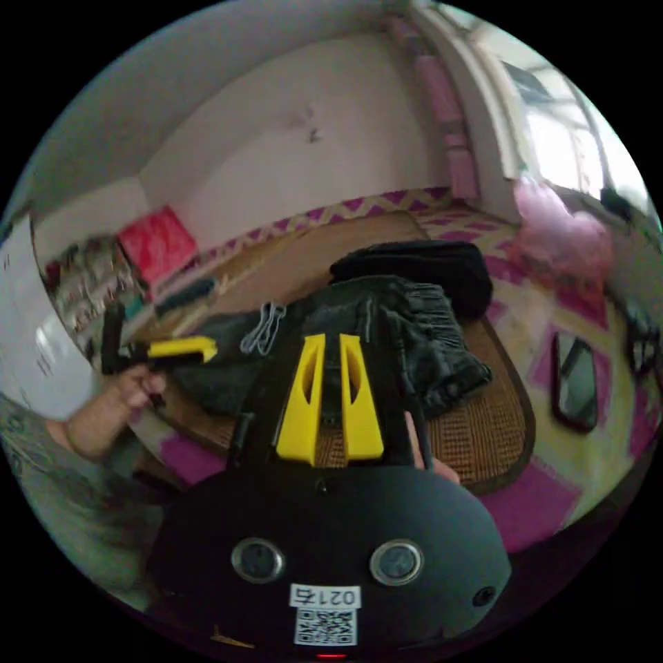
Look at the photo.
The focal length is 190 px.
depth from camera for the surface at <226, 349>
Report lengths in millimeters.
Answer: Approximately 434 millimeters.
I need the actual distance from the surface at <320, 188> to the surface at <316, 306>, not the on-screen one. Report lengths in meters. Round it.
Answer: They're about 1.89 meters apart.
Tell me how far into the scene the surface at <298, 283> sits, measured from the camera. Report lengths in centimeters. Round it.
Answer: 69 centimeters, roughly.
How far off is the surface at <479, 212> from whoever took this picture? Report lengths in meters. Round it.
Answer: Looks like 1.08 meters.
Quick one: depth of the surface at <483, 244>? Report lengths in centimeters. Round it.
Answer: Around 60 centimeters.
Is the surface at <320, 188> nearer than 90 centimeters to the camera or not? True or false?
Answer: False
